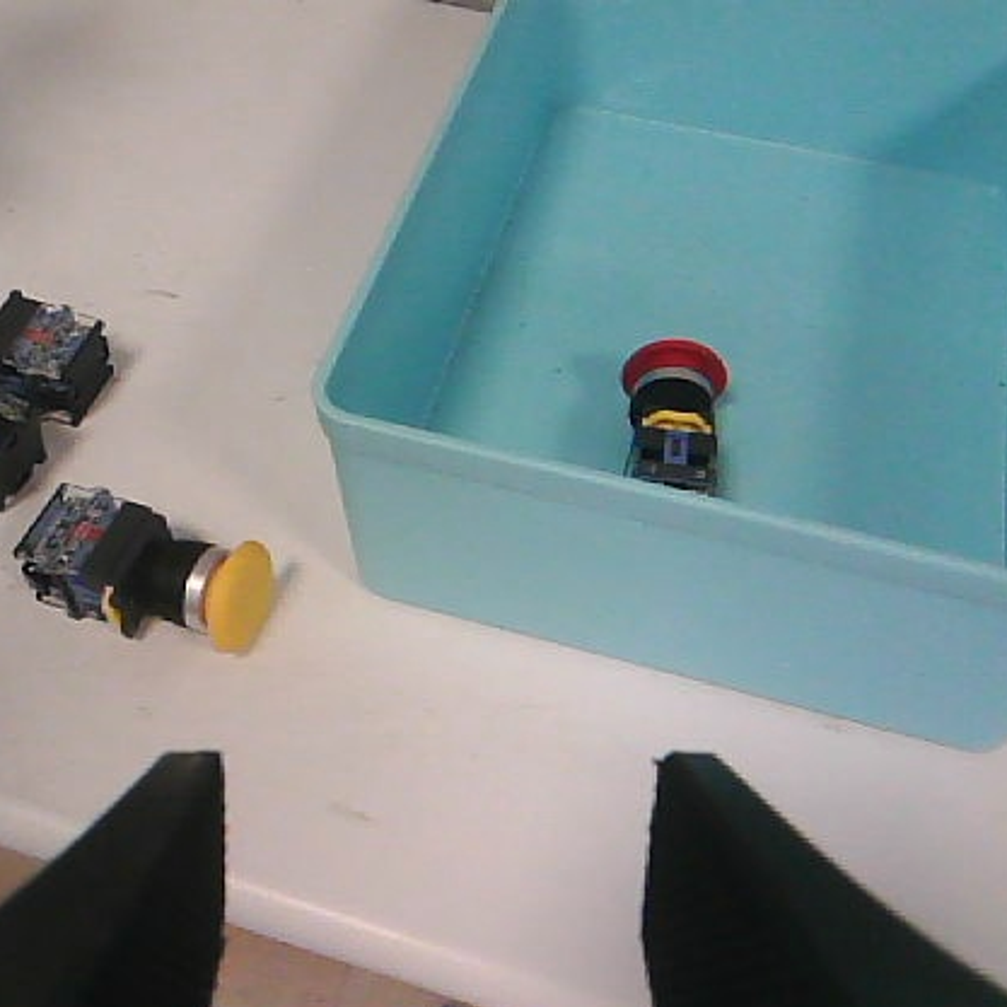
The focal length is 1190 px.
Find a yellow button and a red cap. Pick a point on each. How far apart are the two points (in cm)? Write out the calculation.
Yellow button: pixel (240, 590), depth ≈ 39.1 cm
Red cap: pixel (670, 351), depth ≈ 43.4 cm
Difference in the image plane ≈ 17.3 cm
Depth difference = 43.4 - 39.1 = 4.3 cm
Total distance = √(difference in the image plane² + depth difference²) = √(17.3² + 4.3²) = 17.8 cm
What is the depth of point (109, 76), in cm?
59.0
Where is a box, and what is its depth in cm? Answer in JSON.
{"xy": [885, 199], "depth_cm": 54.6}
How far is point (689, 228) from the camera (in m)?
0.53
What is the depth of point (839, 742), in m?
0.40
